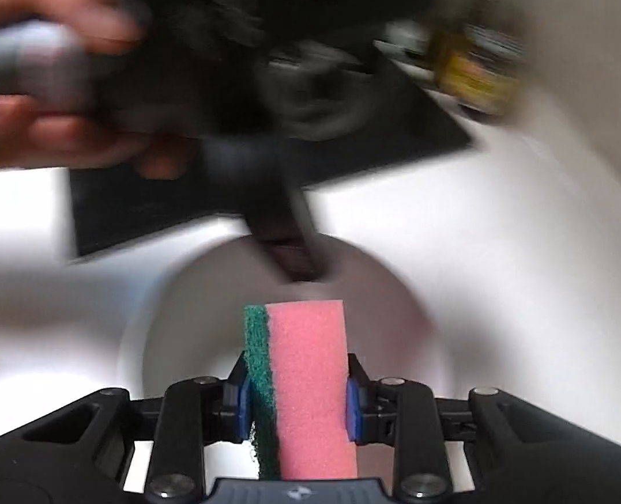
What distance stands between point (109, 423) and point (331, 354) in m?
0.064

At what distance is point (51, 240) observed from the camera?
0.271m

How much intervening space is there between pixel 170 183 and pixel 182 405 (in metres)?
0.256

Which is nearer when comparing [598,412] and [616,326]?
[598,412]

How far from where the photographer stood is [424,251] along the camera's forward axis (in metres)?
0.321

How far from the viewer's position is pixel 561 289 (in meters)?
0.324

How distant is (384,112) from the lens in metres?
0.402

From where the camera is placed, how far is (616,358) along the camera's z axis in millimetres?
295

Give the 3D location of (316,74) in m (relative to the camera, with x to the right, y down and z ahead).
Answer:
(0.006, -0.159, 0.363)

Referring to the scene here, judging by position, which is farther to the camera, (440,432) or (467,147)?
(467,147)

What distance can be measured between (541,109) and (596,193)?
0.114 metres

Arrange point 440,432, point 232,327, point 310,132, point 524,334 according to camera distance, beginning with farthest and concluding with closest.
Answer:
point 310,132 > point 524,334 > point 232,327 > point 440,432

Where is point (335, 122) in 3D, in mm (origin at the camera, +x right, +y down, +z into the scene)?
(23, -115, 373)

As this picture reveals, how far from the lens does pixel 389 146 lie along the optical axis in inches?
14.80

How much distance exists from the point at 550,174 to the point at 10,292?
19.83 inches

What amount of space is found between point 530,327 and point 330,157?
0.212 meters

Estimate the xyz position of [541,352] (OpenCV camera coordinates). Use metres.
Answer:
(0.176, 0.076, 0.288)

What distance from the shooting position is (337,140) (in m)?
0.367

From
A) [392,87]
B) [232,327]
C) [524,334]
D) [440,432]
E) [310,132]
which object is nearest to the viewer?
[440,432]

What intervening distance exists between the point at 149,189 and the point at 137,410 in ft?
0.814

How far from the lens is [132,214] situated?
11.46 inches

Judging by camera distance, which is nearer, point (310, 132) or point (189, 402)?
point (189, 402)

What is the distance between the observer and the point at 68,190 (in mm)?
294
